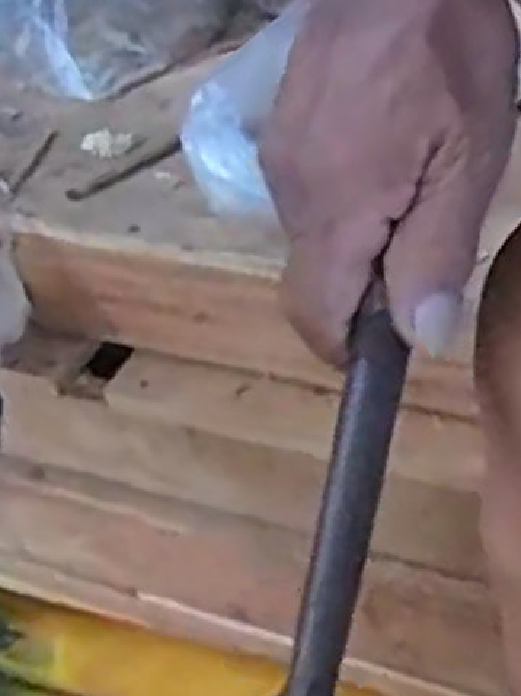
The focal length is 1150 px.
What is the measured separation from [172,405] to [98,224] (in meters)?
0.09

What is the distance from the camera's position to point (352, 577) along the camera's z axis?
28.6 centimetres

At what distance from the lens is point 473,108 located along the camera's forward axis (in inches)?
11.73

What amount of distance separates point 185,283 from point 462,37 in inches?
9.52

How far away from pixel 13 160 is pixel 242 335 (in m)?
0.16

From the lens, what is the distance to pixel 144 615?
0.62 m

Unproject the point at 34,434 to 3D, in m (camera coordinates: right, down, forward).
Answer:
(-0.114, 0.044, 0.577)

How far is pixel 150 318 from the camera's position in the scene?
539 mm

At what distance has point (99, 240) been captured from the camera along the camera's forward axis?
52.8 centimetres

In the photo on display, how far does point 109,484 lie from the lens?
575 mm

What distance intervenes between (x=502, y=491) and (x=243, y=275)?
0.635 feet

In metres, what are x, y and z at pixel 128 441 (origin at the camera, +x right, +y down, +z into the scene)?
(-0.064, 0.045, 0.554)

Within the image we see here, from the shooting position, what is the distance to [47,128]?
60.6cm

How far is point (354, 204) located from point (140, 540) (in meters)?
0.33

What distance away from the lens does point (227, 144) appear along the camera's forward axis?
1.664ft

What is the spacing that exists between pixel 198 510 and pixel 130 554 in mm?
58

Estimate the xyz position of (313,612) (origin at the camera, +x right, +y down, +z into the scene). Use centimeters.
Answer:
(1.3, 6.4, 27.9)

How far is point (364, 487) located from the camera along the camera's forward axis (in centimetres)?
29.5
